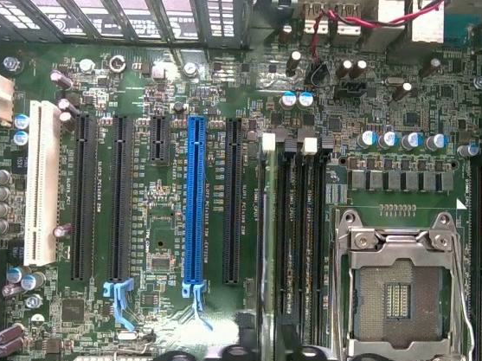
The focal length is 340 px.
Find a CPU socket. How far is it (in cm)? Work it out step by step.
Pixel: (401, 289)
Edge pixels: (331, 293), (465, 298)
Apparent span = √((465 - 331)² + (298 - 293)²) = 134 px
Physical span ≈ 7.6 cm
Distance = focal length × physical span / apparent span = 340 × 7.6 / 134 = 19.3 cm
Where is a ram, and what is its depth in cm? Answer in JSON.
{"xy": [269, 247], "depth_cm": 18.9}
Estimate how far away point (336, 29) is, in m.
0.185
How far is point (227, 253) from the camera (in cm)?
19.1
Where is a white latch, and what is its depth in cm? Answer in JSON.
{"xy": [269, 142], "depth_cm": 17.8}
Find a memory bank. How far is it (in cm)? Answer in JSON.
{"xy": [306, 247], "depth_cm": 19.3}
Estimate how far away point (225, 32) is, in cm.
18.0
